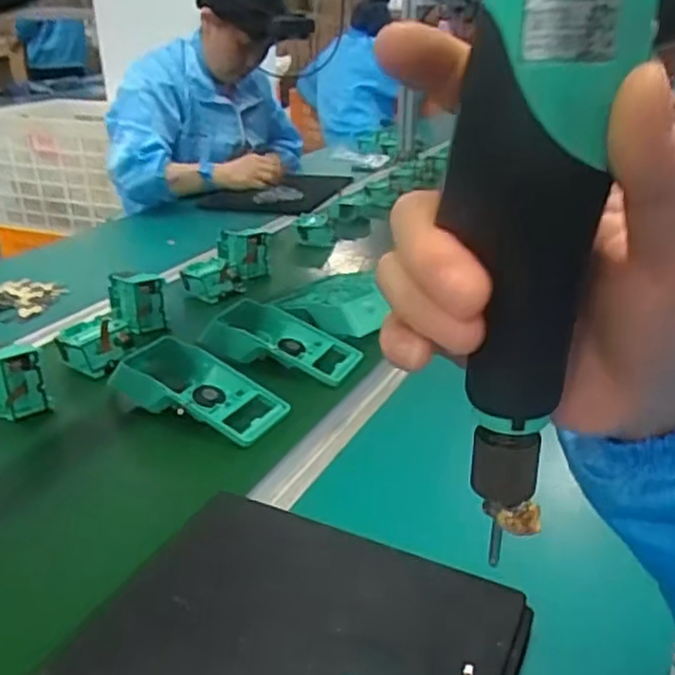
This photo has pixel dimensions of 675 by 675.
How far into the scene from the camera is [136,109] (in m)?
1.384

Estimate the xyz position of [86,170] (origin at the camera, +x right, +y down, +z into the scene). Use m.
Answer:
(-0.788, -0.525, 2.210)

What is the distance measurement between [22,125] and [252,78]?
0.952m

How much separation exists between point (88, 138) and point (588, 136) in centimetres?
217.5

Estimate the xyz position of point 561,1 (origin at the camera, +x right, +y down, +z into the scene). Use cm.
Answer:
(5.3, -7.9, 16.8)

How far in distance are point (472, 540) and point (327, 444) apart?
17.0 centimetres

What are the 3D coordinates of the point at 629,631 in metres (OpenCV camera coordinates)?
(0.186, 0.188, 0.443)

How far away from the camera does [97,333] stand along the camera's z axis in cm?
81.2

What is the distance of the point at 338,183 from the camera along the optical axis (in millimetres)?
1695

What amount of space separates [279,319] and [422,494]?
34.5 centimetres

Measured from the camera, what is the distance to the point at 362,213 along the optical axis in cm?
142.3

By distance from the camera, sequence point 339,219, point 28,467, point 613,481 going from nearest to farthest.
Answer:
point 613,481
point 28,467
point 339,219

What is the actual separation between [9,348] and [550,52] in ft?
2.193

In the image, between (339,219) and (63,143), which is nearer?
(339,219)

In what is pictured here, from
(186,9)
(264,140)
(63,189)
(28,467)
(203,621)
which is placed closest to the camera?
(203,621)

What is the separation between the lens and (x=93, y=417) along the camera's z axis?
0.718m

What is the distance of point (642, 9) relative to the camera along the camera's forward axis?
0.583 feet

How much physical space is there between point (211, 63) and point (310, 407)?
109.5 centimetres

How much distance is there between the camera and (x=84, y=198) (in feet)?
7.489

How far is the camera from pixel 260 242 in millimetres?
1083

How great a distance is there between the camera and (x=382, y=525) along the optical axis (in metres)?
0.584

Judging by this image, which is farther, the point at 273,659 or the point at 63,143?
the point at 63,143

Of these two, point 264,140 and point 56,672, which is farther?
point 264,140
